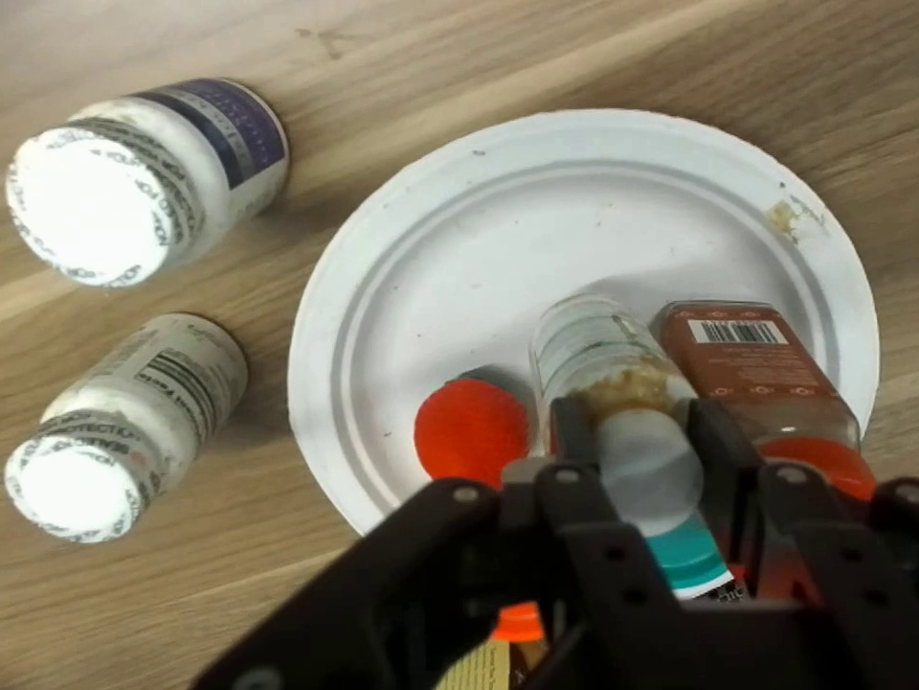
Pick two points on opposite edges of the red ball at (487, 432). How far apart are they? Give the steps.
Physical size ≈ 4.2 cm
Endpoints: (415, 424), (528, 437)
Apparent size = √((528 − 415)² + (437 − 424)²) = 114 px
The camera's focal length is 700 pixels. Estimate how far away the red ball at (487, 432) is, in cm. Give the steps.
Depth = focal length × physical size ÷ apparent size = 700 × 4.2 ÷ 114 = 25.8 cm
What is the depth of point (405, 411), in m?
0.289
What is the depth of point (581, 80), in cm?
23.0
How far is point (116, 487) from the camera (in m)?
0.207
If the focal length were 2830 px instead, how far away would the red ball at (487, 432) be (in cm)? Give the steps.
Depth = focal length × physical size ÷ apparent size = 2830 × 4.2 ÷ 114 = 104.3 cm
